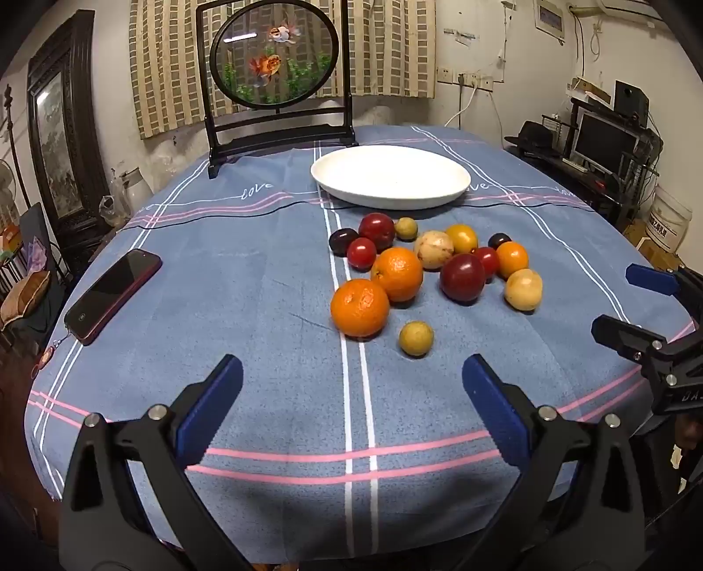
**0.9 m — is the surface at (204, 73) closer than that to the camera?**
yes

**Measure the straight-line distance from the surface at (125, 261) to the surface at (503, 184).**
Best guess: 630 mm.

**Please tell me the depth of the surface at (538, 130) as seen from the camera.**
It's about 970 mm away.

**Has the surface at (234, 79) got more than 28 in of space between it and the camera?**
no

